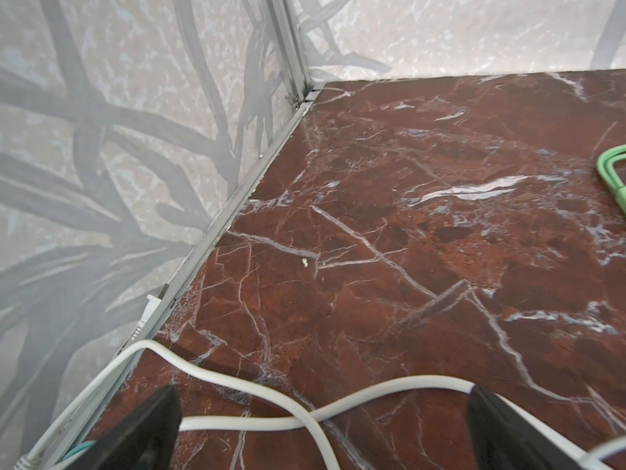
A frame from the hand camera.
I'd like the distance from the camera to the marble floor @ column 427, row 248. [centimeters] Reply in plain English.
The z-distance from the camera to the marble floor @ column 427, row 248 is 22.6 cm.
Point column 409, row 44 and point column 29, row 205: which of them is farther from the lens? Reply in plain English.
Comparing how far point column 409, row 44 and point column 29, row 205 are from the camera, the farther is point column 409, row 44.
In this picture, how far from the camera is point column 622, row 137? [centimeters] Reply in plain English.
Seen from the camera, point column 622, row 137 lies at a depth of 23.9 cm.
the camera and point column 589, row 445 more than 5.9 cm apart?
yes
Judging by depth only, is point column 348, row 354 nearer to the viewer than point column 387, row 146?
yes
